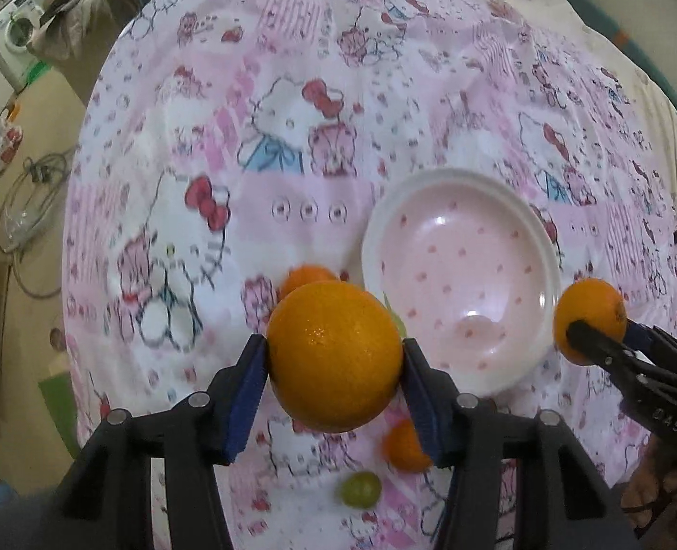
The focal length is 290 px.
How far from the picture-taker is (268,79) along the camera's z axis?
25.9cm

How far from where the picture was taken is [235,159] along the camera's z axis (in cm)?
22.4

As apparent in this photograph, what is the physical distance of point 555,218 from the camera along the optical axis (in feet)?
0.853

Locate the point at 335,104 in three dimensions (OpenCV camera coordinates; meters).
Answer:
(-0.002, -0.167, 0.254)

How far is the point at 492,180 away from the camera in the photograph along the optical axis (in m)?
0.246

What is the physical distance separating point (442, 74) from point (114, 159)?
393 millimetres

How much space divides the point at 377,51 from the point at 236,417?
397 millimetres

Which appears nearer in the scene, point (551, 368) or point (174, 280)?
point (174, 280)

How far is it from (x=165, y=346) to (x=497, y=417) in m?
0.200

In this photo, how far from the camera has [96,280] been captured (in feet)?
0.660

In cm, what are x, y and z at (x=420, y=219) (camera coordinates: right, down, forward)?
(7.2, -4.8, 24.7)

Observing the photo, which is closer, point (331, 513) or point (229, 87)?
point (331, 513)

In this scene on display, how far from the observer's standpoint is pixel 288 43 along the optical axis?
27.8 cm

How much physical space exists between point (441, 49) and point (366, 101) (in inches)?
7.77

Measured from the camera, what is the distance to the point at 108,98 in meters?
0.199

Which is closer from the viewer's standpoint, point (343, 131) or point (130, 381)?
point (130, 381)

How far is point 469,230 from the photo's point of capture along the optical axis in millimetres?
256
